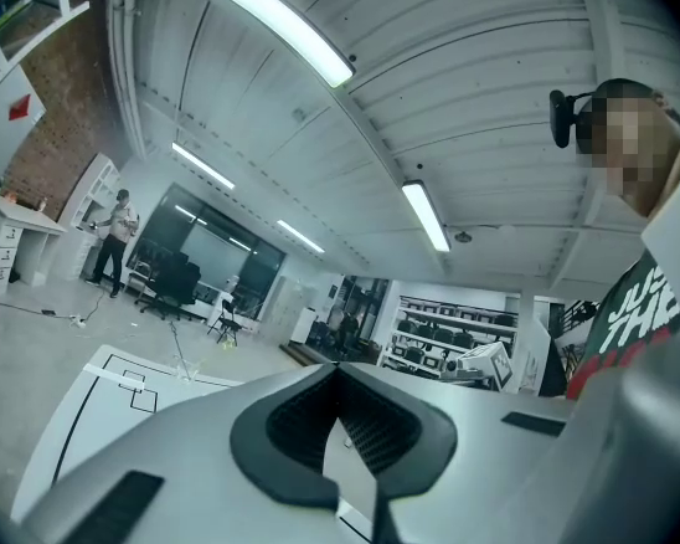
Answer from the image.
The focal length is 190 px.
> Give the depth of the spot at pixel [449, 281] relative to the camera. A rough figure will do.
358 cm
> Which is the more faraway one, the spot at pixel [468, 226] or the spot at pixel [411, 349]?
The spot at pixel [411, 349]
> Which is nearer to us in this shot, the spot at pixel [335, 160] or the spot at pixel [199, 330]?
The spot at pixel [335, 160]
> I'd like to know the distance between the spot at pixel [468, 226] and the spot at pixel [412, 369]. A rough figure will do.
233 cm
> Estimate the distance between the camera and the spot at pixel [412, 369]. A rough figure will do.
278 cm
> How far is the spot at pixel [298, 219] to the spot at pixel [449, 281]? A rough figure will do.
341 cm
